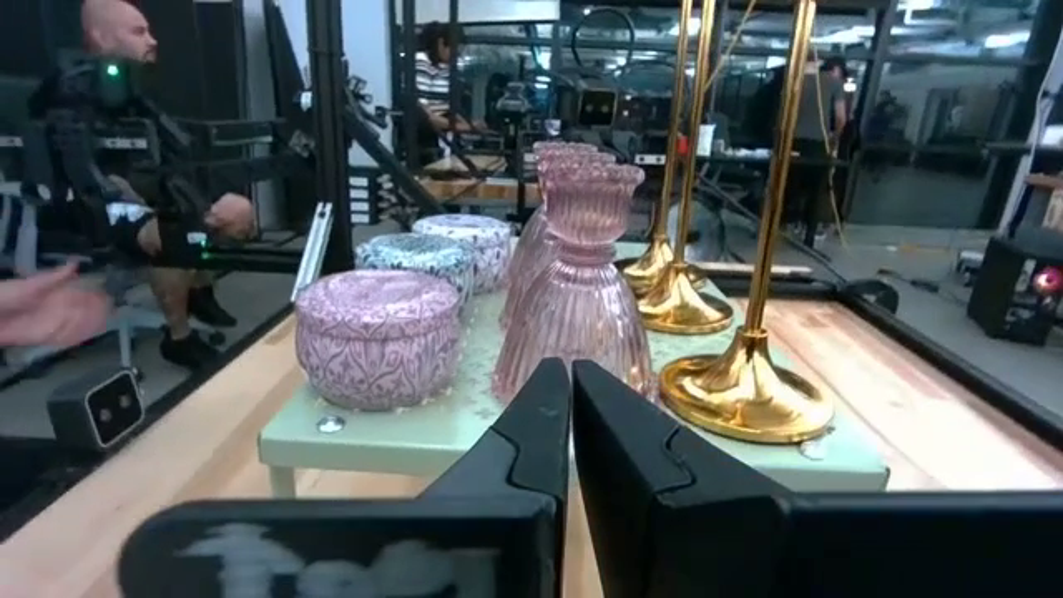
Input: Width of the squat round pink patterned holder at pixel (377, 329) please. (in millimetres)
Output: approximately 58 mm
Input: What depth would a depth sensor at the camera report for the squat round pink patterned holder at pixel (377, 329)? (in millimetres)
Output: approximately 185 mm
